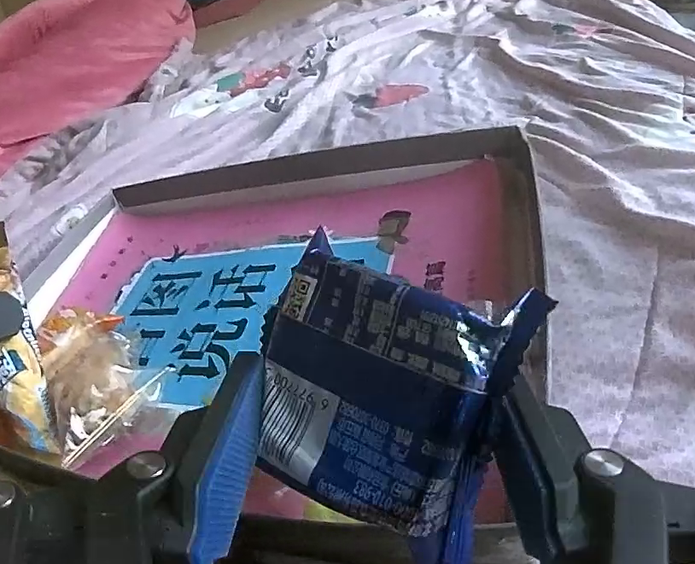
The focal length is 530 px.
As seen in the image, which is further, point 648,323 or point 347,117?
point 347,117

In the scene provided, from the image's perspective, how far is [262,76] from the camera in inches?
24.62

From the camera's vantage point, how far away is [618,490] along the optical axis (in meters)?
0.067

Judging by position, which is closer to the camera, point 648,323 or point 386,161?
point 648,323

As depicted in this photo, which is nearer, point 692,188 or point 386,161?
point 692,188

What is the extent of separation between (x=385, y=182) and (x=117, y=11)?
85.9cm

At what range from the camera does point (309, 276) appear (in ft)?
0.382

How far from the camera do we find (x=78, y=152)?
22.15 inches

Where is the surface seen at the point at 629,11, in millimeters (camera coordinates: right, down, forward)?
(327, -308, 484)

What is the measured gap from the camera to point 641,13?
1.580 feet

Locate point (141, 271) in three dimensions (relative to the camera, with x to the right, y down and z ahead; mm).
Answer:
(-133, -4, 321)

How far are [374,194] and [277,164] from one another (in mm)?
69

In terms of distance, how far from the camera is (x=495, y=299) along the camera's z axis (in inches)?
8.39

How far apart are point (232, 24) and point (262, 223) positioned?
1.333 metres

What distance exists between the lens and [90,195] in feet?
1.355

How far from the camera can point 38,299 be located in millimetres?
304

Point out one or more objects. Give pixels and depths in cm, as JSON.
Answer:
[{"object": "dark blue snack packet", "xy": [382, 365], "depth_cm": 10.3}]

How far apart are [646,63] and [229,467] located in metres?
0.462
